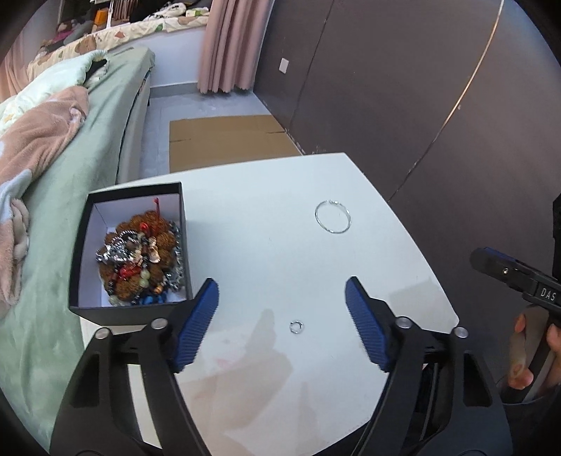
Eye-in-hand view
(1) Quick one: the surface at column 292, row 39 or the surface at column 261, row 275, which is farther out from the camera?
Solution: the surface at column 292, row 39
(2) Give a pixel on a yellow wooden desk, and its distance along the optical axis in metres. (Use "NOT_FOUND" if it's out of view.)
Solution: NOT_FOUND
(3) Locate the white desk with one point. (Use "NOT_FOUND" if it's out of view.)
Solution: column 245, row 218
(4) How far away from the viewer does the surface at column 333, row 175 sit? (Unit: metres)
Solution: 0.342 meters
